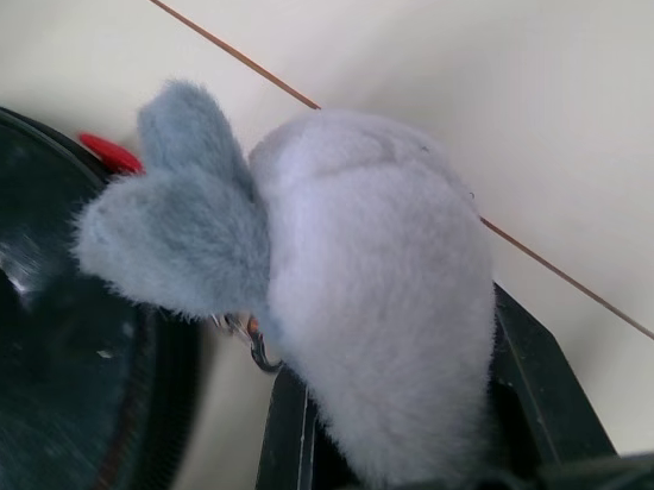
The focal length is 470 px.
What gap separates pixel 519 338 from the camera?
0.065m

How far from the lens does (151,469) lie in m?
0.115

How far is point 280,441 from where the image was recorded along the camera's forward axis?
61mm

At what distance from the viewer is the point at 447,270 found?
0.198 ft

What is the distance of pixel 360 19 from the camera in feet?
0.584

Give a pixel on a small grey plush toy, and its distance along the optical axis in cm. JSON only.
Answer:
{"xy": [370, 308], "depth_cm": 5.7}

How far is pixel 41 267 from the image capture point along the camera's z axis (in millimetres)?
126

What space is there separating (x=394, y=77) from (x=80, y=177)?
0.108 metres

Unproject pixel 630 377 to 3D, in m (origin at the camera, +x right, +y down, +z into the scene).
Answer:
(0.091, 0.040, 0.135)

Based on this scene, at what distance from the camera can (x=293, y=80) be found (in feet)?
0.543

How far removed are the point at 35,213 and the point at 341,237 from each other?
0.108m

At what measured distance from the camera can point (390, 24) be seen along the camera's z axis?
17.8 centimetres

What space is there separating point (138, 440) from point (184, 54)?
0.124m

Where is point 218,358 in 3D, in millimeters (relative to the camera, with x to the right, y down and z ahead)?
(-31, 32, 132)

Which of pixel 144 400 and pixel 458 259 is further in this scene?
pixel 144 400

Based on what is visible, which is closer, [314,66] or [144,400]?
[144,400]

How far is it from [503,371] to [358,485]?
25 millimetres

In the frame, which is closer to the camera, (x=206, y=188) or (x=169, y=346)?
(x=206, y=188)
